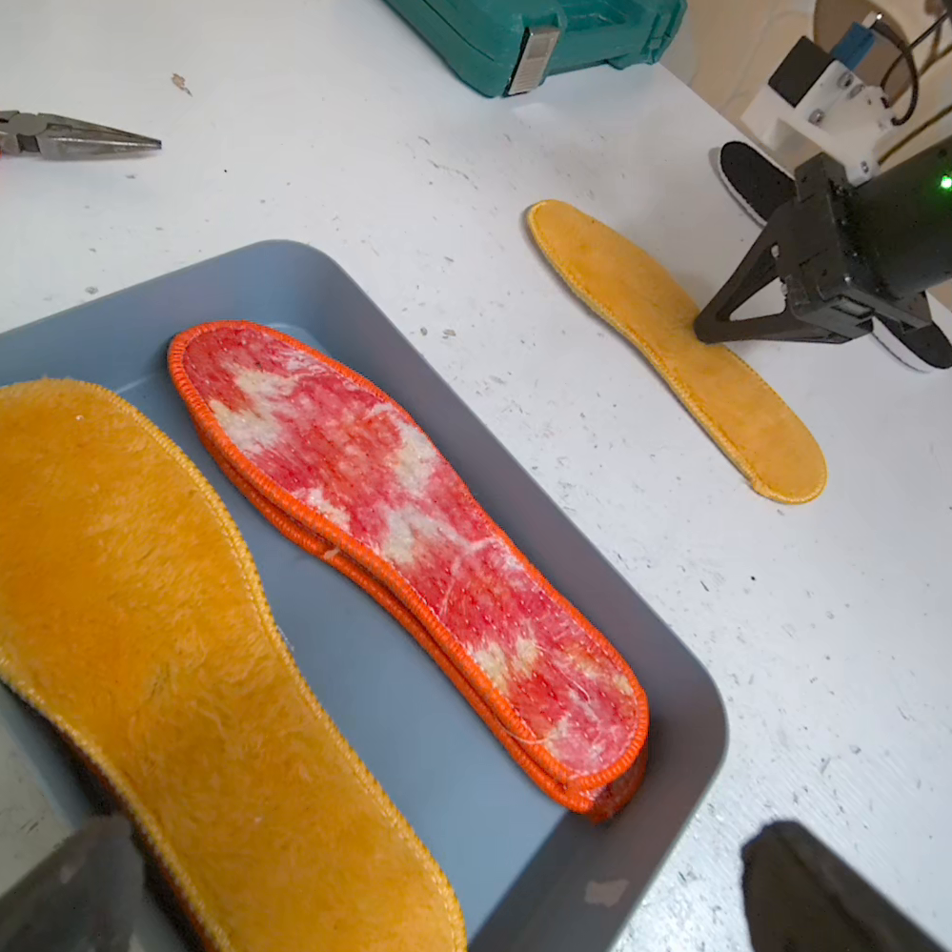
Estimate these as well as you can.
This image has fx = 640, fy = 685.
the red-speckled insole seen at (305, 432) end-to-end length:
24.1cm
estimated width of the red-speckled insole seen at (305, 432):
5.5cm
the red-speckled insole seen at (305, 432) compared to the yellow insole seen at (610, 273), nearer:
the red-speckled insole
